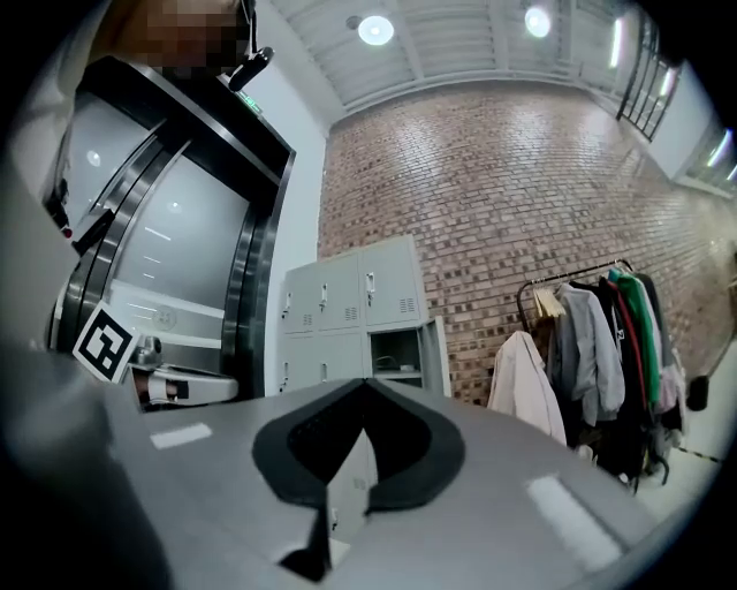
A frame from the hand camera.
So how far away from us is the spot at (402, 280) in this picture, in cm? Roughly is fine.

76 centimetres

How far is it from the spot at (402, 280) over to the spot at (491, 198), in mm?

933 millimetres

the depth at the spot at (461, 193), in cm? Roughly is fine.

108 centimetres

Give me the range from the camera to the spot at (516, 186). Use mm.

882 millimetres

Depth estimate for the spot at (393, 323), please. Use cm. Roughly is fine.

72 centimetres

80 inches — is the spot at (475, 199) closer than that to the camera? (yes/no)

yes

